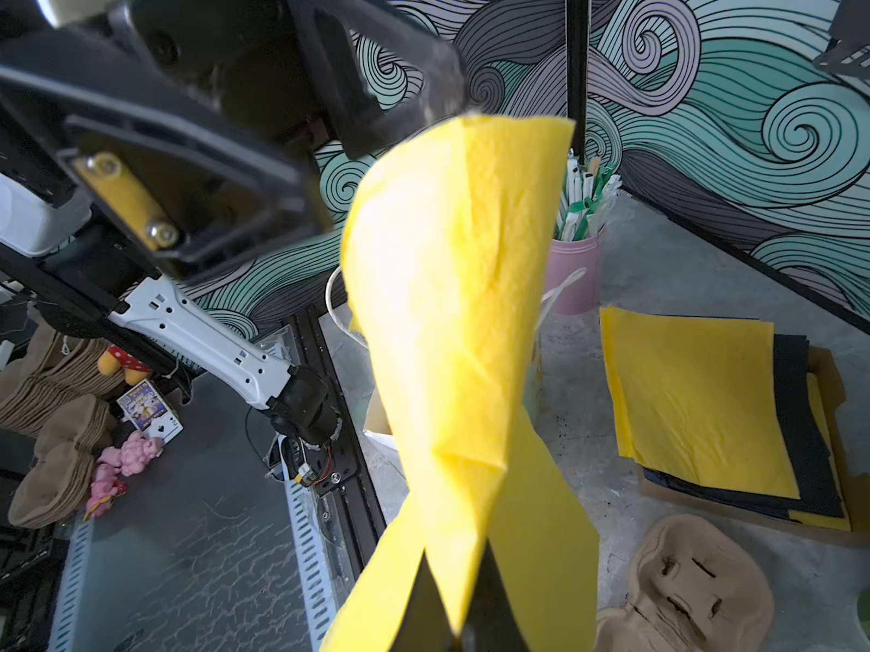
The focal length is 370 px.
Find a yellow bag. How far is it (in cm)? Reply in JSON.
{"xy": [449, 223], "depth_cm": 6.1}
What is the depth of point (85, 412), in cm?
70.6
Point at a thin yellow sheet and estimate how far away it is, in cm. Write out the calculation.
Location: (688, 368)
Edge pixels: (692, 482), (708, 318)
Span in the image = sqrt((708 - 692)^2 + (482 - 318)^2) = 165 px
Actual span: about 20.2 cm
Distance from the camera = focal length * actual span / span in the image = 370 * 20.2 / 165 = 45.3 cm
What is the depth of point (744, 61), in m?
0.53
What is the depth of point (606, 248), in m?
0.72
